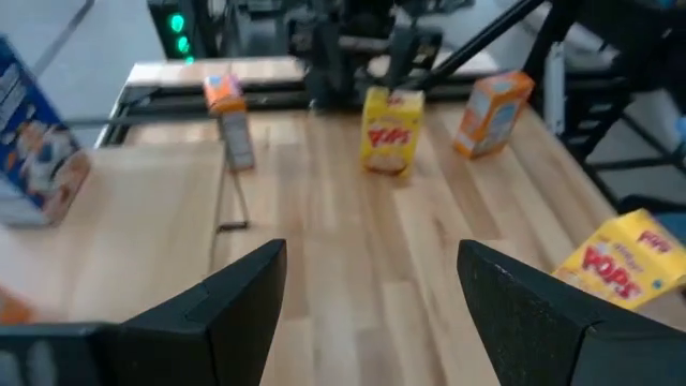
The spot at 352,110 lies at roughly 25.0 in from the camera.
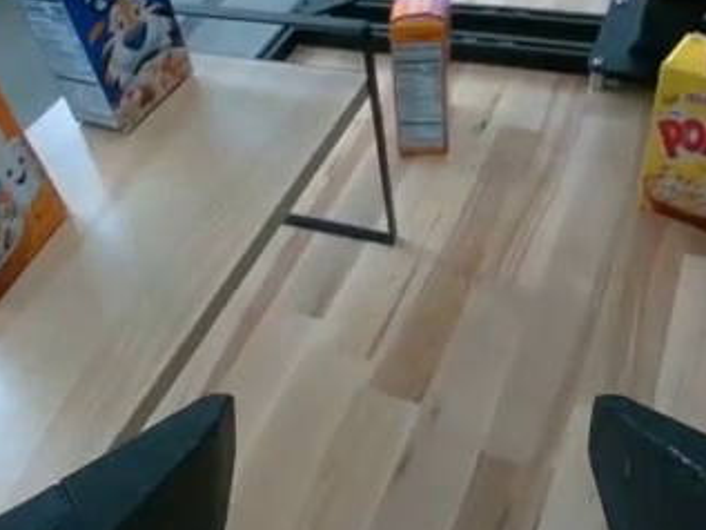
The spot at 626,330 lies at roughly 18.5 in from the camera.
